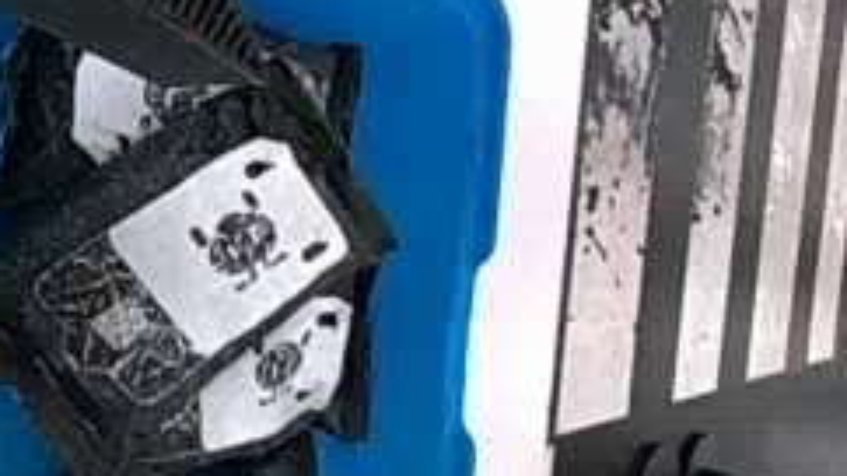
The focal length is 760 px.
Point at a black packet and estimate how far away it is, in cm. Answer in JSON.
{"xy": [43, 302], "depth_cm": 22.4}
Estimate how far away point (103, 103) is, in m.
0.243
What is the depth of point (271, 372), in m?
0.301
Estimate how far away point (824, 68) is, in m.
3.636
